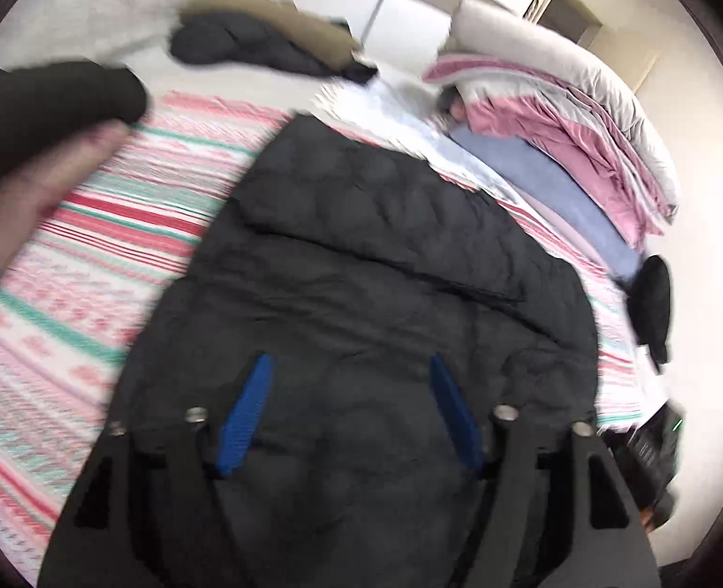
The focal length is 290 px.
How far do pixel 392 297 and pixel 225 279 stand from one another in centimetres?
15.2

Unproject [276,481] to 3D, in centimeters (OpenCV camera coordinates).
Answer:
(-5.3, 12.0, 15.2)

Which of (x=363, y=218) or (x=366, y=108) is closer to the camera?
(x=363, y=218)

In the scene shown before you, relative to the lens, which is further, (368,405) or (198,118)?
(198,118)

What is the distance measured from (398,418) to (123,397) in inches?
8.18

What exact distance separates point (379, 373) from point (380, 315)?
0.056 m

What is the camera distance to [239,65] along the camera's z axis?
48.9 cm

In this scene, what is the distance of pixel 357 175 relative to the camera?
32.6 cm

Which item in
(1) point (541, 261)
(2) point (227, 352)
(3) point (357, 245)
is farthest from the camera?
(1) point (541, 261)

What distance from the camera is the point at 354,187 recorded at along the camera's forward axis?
312 millimetres

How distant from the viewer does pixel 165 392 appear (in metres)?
0.156

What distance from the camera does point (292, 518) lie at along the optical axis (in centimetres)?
14.1

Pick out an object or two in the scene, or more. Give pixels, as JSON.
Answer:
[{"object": "striped sheet", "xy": [101, 250]}]

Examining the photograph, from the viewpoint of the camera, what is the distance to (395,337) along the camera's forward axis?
0.253 metres

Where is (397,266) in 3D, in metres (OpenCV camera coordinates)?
(0.037, -0.028, 0.297)

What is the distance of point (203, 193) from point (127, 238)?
102 millimetres

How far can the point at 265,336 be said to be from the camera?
0.669 ft

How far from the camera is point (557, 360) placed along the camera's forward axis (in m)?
0.348
